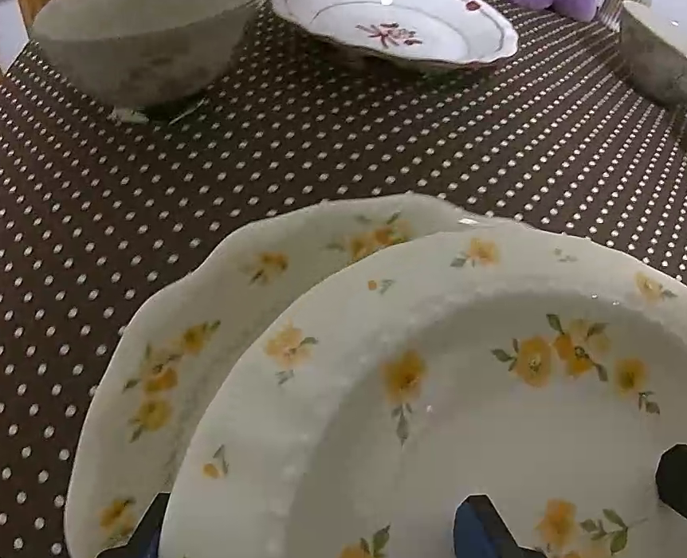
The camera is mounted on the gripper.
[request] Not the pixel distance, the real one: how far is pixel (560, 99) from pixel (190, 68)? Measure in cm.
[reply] roughly 26.2 cm
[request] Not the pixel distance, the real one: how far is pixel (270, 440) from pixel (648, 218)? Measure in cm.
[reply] roughly 27.6 cm
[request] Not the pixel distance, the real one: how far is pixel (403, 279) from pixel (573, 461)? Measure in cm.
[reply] roughly 7.5 cm
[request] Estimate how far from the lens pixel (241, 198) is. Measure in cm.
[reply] roughly 22.3 cm
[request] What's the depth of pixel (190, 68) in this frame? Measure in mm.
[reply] roughly 212 mm
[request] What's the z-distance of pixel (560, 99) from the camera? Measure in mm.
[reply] roughly 328 mm
